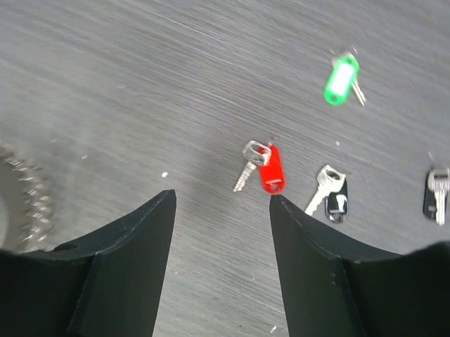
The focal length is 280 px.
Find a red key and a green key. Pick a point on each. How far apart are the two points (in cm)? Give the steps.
Red key: at (272, 175), depth ~ 26.5 cm
Green key: at (344, 74), depth ~ 26.6 cm
Gap across the image ~ 12.2 cm
Depth gap = 26.6 - 26.5 = 0.1 cm
Distance = sqrt(gap across the image**2 + depth gap**2) = sqrt(12.2**2 + 0.1**2) = 12.2 cm
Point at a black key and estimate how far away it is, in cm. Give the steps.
Pixel: (336, 201)
Edge pixels: (324, 202), (347, 201)
Size in the image = sqrt((347 - 324)**2 + (202 - 201)**2) = 23 px
Actual size ~ 2.2 cm
Distance from the camera = focal length * actual size / size in the image = 280 * 2.2 / 23 = 26.8 cm
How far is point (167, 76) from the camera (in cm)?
26.8
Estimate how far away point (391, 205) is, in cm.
26.9
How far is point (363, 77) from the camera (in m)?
0.27
